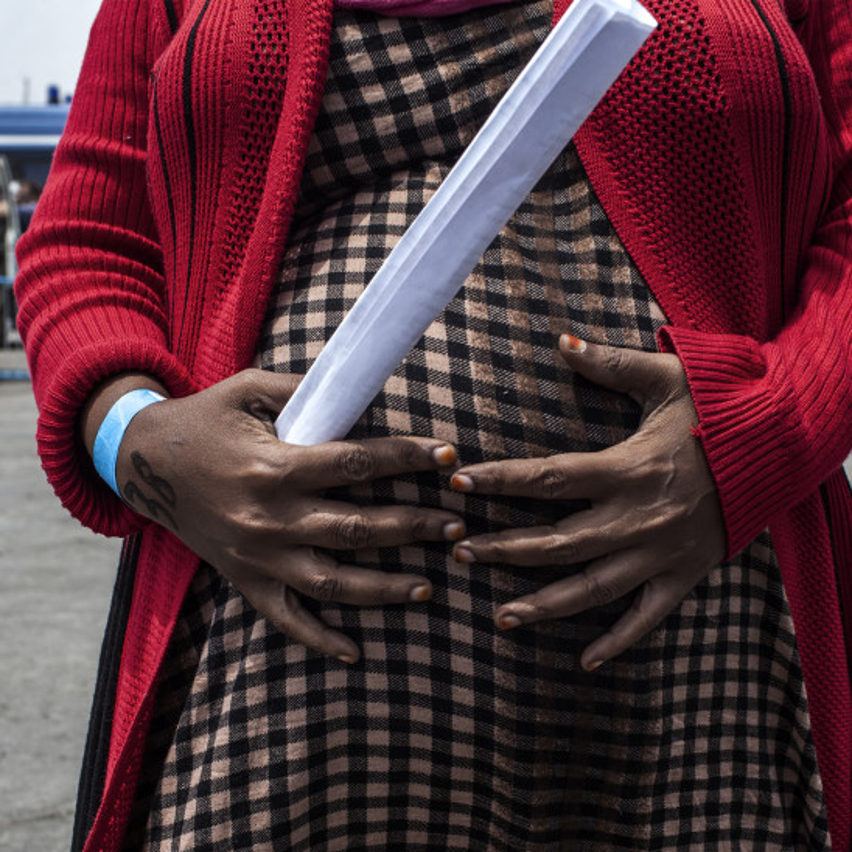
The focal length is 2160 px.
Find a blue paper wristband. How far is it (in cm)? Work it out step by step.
Location: (118, 429)
Edges: (98, 471), (139, 389)
Size in pixels = √((139 − 98)² + (471 − 389)²) = 92 px
True size ≈ 4.8 cm
Depth = focal length × true size / size in pixels = 2160 × 4.8 / 92 = 112.7 cm
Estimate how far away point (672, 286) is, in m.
1.127
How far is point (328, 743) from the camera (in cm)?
111.6
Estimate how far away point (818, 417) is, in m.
1.113
